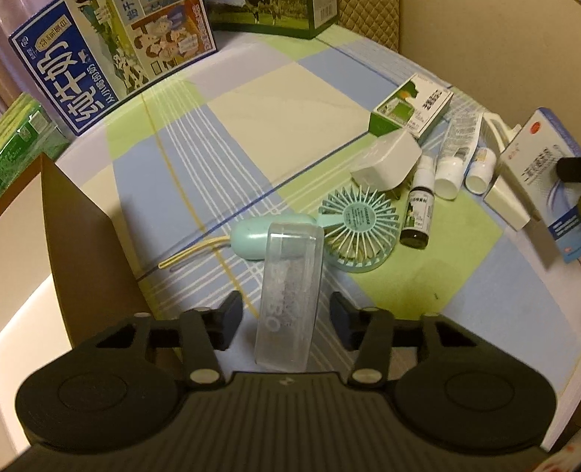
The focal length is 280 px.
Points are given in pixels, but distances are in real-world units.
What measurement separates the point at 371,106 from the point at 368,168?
0.137 meters

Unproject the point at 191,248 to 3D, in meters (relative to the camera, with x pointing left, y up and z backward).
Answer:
(0.081, -0.010, -0.216)

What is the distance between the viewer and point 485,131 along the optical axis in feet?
0.809

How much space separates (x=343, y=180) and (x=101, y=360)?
23.5 cm

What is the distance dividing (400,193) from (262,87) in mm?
224

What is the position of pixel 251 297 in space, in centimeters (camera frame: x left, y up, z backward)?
(3.0, -4.8, -21.2)

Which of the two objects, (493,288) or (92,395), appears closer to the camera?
(92,395)

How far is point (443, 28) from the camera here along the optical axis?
0.571 meters

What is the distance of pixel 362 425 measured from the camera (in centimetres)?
4.5

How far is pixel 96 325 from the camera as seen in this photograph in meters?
0.113

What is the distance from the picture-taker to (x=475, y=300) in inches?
7.42

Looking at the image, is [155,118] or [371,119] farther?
[155,118]

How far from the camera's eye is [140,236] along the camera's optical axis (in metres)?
0.244

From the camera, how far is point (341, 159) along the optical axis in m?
0.261

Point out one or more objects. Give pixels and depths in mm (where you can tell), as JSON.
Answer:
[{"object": "green carton", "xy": [412, 105], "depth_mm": 250}, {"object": "clear plastic case", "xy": [290, 287]}, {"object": "white adapter", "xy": [388, 162], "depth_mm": 199}, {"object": "open brown box", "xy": [81, 231], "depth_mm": 163}, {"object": "dropper bottle", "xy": [418, 213], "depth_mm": 202}, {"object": "mint hand fan", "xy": [358, 226], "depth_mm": 193}]

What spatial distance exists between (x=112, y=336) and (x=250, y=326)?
0.449 feet

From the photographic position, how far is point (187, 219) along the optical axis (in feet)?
0.812

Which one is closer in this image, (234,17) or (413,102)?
(413,102)
